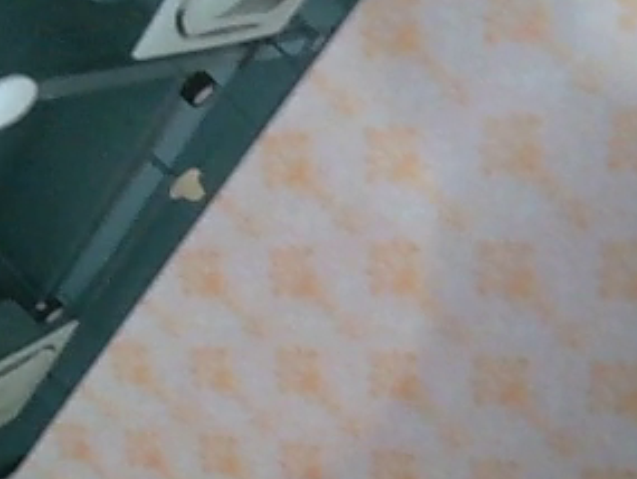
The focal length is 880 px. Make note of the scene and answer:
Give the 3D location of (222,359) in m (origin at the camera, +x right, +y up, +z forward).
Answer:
(-0.086, -0.110, 0.809)

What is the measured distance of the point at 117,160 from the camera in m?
3.709

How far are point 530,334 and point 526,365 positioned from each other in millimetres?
27

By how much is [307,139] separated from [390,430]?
0.836ft

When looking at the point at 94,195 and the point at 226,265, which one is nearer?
the point at 226,265

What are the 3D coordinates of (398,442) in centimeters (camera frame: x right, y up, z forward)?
(7.0, -17.4, 74.1)

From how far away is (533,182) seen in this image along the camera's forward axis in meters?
0.623

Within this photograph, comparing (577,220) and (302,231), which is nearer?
(577,220)

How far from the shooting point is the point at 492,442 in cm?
69.6

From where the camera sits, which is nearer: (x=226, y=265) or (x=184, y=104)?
(x=226, y=265)

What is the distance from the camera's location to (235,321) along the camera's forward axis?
0.789m

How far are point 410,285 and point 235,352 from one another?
0.192 m

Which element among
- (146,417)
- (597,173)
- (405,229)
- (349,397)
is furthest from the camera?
(146,417)

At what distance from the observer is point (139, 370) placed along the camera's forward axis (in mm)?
861

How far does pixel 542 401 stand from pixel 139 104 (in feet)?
10.166

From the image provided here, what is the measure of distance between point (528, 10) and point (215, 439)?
489 mm

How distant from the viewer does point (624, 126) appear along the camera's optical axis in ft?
1.910

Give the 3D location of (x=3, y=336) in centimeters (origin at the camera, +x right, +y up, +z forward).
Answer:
(-146.8, -46.5, 426.7)

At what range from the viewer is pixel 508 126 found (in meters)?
0.622

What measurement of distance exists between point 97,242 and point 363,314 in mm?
3512

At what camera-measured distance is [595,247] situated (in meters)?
0.613

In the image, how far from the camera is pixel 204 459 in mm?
854

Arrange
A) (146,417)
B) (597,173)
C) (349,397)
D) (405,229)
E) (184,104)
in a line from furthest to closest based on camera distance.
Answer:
(184,104)
(146,417)
(349,397)
(405,229)
(597,173)
